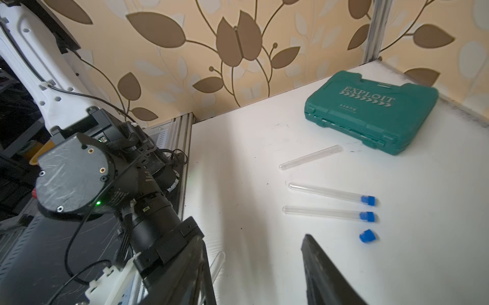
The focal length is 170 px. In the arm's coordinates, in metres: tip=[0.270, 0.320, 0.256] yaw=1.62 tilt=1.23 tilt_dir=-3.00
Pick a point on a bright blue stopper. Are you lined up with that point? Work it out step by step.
Bright blue stopper: at (367, 199)
Where the gripper would land if it went straight down: (286, 295)
Gap right in the image: about 0.170 m
Gap up in the image: about 0.130 m
Image right, in the arm's axes = (cos(yaw), sin(yaw)) = (cos(1.62), sin(1.62)) = (-0.049, 0.999)
Image up, in the arm's axes = (-sin(yaw), cos(yaw)) = (-0.999, -0.049)
Move = gap right * image right + gap up * image up = 0.170 * (-0.049, 0.999) + 0.130 * (-0.999, -0.049) = (-0.138, 0.163) m
Goal = tip + move = (0.270, 0.320) + (-0.138, 0.163) = (0.132, 0.483) m
Length of the move = sqrt((-0.138)^2 + 0.163^2) = 0.214 m
Lined up (within 0.02 m)? 0.214 >= 0.02, so no
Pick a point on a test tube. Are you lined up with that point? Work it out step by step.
Test tube: at (337, 148)
Where the gripper would land if it went straight down: (286, 295)
Gap right in the image: about 0.158 m
Gap up in the image: about 0.259 m
Image right, in the arm's axes = (cos(yaw), sin(yaw)) = (cos(1.62), sin(1.62)) = (-0.049, 0.999)
Image up, in the arm's axes = (-sin(yaw), cos(yaw)) = (-0.999, -0.049)
Move = gap right * image right + gap up * image up = 0.158 * (-0.049, 0.999) + 0.259 * (-0.999, -0.049) = (-0.266, 0.145) m
Goal = tip + move = (0.270, 0.320) + (-0.266, 0.145) = (0.004, 0.465) m
Length of the move = sqrt((-0.266)^2 + 0.145^2) = 0.303 m
Lined up (within 0.02 m)? 0.303 >= 0.02, so no
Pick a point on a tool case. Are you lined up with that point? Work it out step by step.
Tool case: at (381, 112)
Where the gripper would land if it went straight down: (286, 295)
Gap right in the image: about 0.255 m
Gap up in the image: about 0.292 m
Image right, in the arm's axes = (cos(yaw), sin(yaw)) = (cos(1.62), sin(1.62)) = (-0.049, 0.999)
Image up, in the arm's axes = (-sin(yaw), cos(yaw)) = (-0.999, -0.049)
Move = gap right * image right + gap up * image up = 0.255 * (-0.049, 0.999) + 0.292 * (-0.999, -0.049) = (-0.304, 0.240) m
Goal = tip + move = (0.270, 0.320) + (-0.304, 0.240) = (-0.034, 0.560) m
Length of the move = sqrt((-0.304)^2 + 0.240^2) = 0.387 m
Lined up (within 0.02 m)? 0.387 >= 0.02, so no
